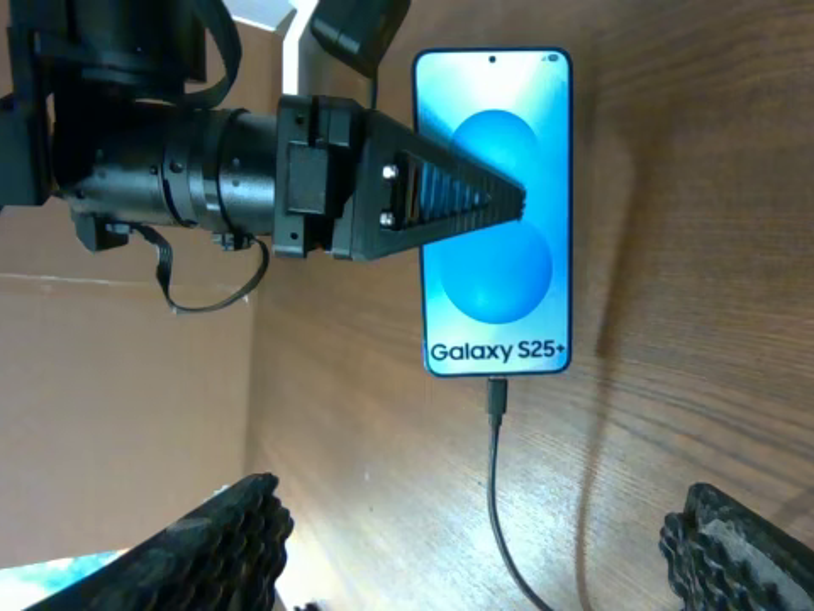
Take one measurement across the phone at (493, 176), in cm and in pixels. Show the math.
True span ~ 15.6 cm
Opposite edges: (491, 50), (497, 374)
Apparent span = sqrt((497 - 491)**2 + (374 - 50)**2) = 324 px
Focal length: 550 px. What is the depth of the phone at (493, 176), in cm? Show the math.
Distance from the camera = focal length * true span / apparent span = 550 * 15.6 / 324 = 26.5 cm
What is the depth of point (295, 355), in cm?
69.6
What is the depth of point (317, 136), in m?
0.228
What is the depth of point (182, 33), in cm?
24.3
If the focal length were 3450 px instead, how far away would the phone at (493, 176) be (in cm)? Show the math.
Distance from the camera = focal length * true span / apparent span = 3450 * 15.6 / 324 = 166.1 cm
